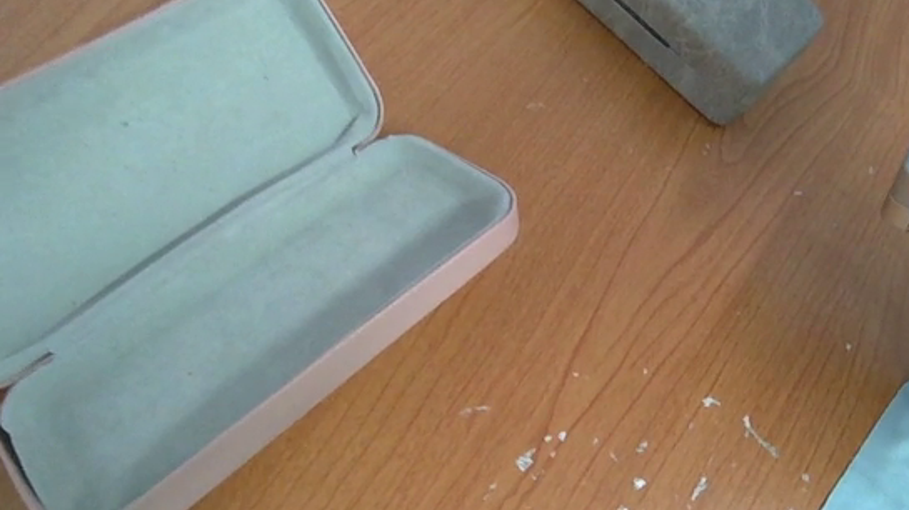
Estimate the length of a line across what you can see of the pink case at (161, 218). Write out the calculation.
Real size ≈ 13.0 cm
Edge pixels: (40, 70), (313, 404)
Size in pixels = sqrt((313 - 40)^2 + (404 - 70)^2) = 431 px
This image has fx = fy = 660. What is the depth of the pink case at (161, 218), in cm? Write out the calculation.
Depth = focal length * real size / size in pixels = 660 * 13.0 / 431 = 19.9 cm
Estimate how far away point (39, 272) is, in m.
0.207
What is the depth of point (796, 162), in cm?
30.8
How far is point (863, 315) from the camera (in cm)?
29.1
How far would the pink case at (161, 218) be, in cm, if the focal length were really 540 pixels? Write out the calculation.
Depth = focal length * real size / size in pixels = 540 * 13.0 / 431 = 16.3 cm
